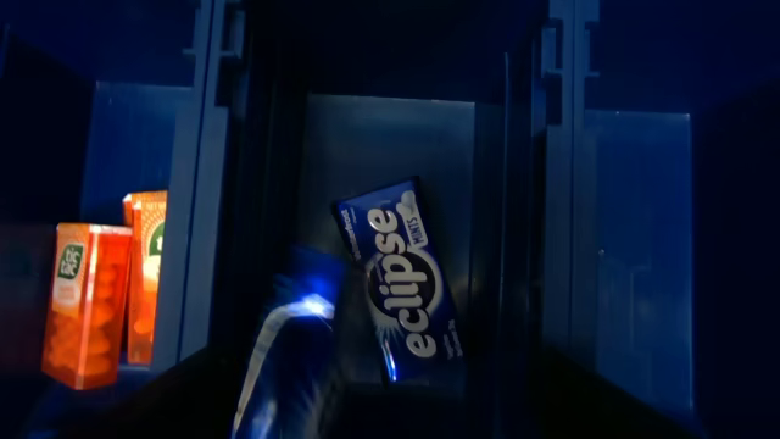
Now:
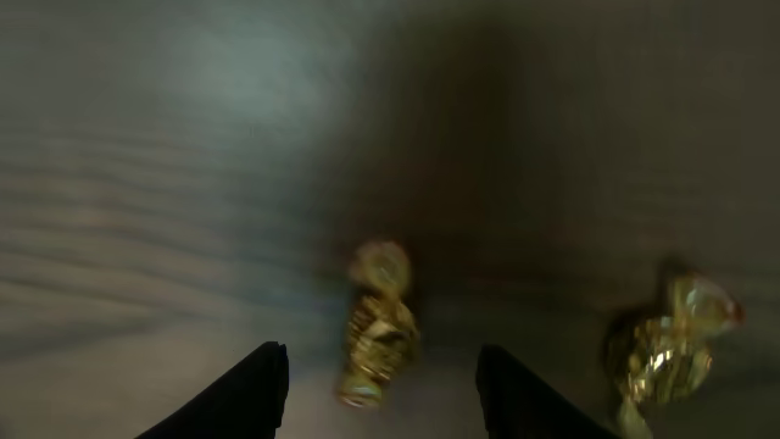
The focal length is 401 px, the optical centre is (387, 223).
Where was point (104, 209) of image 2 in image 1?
out of view
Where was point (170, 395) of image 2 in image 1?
out of view
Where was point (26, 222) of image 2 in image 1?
out of view
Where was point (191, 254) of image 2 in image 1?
out of view
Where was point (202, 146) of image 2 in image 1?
out of view
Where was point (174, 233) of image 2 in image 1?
out of view
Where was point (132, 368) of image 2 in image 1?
out of view
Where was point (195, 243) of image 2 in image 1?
out of view
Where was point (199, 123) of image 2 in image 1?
out of view
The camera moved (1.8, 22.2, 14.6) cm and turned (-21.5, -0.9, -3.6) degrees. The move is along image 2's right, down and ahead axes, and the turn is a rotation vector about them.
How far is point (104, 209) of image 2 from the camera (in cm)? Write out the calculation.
In image 1: out of view, so can't triangulate
Depth by eye ≈ 11.5 cm
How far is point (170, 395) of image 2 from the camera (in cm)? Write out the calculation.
In image 1: out of view, so can't triangulate
Depth by eye ≈ 13.2 cm
